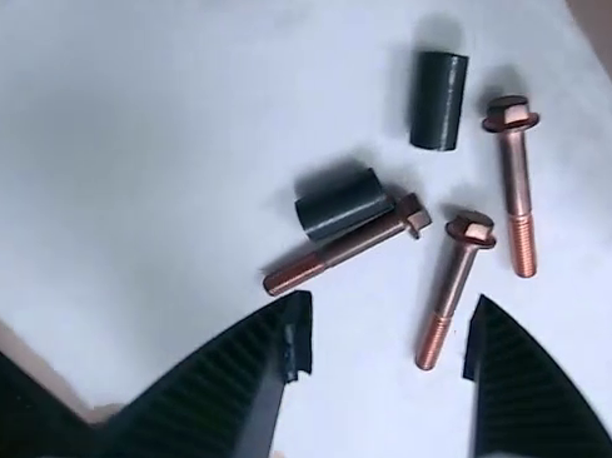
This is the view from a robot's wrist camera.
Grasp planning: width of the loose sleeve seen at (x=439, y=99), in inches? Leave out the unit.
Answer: 0.7
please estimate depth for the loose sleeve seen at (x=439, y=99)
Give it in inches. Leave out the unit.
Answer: 7.6
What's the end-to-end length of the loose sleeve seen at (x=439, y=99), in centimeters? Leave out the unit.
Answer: 3.3
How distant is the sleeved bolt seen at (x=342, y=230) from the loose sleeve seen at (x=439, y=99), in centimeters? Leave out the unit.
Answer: 6.2
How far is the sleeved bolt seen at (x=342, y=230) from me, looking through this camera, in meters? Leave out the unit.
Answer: 0.218
